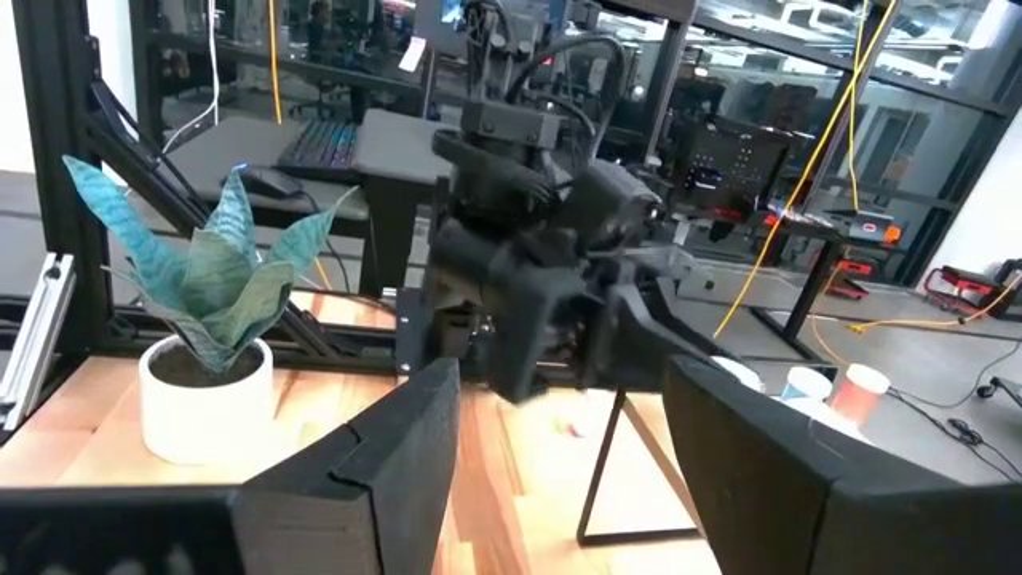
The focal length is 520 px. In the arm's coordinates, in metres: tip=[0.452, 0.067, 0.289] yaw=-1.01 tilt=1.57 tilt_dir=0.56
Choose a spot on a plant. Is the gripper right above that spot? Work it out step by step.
Plant: at (214, 293)
Spot straight below the gripper: below the picture
Gap right in the picture ≈ -0.210 m
Gap up in the picture ≈ 0.247 m
Picture right, in the arm's axes = (cos(yaw), sin(yaw)) = (cos(-1.01), sin(-1.01)) = (0.532, -0.847)
Picture up, in the arm's axes = (-sin(yaw), cos(yaw)) = (0.847, 0.532)
Move = gap right × picture right + gap up × picture up = -0.210 × (0.532, -0.847) + 0.247 × (0.847, 0.532) = (0.097, 0.309) m
Goal = tip + move = (0.452, 0.067) + (0.097, 0.309) = (0.549, 0.376) m
Distance to move = √(0.097² + 0.309²) = 0.324 m
Lined up (within 0.02 m)? 0.324 ≥ 0.02, so no
